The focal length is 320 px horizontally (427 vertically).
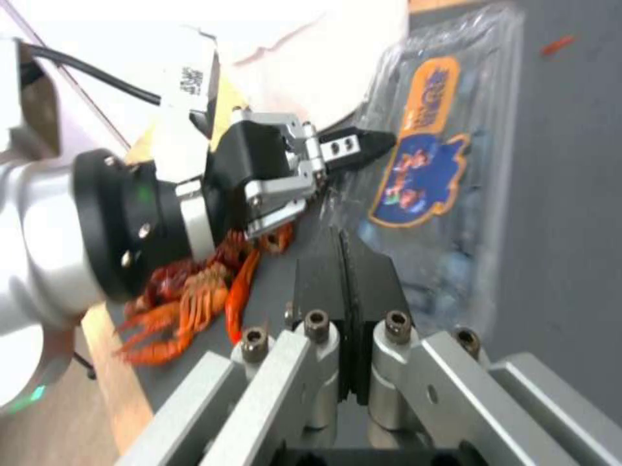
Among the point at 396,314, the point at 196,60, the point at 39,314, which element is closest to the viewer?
the point at 396,314

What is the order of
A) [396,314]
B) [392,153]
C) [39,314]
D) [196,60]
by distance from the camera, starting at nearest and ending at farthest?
1. [396,314]
2. [39,314]
3. [196,60]
4. [392,153]

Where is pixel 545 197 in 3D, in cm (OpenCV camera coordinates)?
(13.5, -1.7, 18.3)

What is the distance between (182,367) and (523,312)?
24.4cm

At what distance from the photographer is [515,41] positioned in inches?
10.05

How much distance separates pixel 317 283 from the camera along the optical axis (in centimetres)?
10.4

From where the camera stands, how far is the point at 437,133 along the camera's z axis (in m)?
0.24

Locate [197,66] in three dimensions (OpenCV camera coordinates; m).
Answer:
(-0.070, -0.078, 0.190)

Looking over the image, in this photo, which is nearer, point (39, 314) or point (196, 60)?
point (39, 314)

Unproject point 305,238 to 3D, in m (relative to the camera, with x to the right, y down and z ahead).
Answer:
(-0.006, 0.001, 0.265)

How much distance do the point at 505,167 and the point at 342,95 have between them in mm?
150

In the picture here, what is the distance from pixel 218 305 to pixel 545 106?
0.26m

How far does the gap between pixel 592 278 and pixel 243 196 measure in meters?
0.18

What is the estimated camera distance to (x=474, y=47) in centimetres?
26.9

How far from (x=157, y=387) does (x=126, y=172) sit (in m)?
0.16

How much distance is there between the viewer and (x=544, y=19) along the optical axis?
0.836 feet

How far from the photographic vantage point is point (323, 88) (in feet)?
0.95

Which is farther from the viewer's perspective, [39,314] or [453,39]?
[453,39]

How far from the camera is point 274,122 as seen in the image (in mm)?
183

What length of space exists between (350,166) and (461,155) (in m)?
0.08

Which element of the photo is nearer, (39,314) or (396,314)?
(396,314)

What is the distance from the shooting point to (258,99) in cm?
30.9

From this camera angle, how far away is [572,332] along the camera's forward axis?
14.6cm
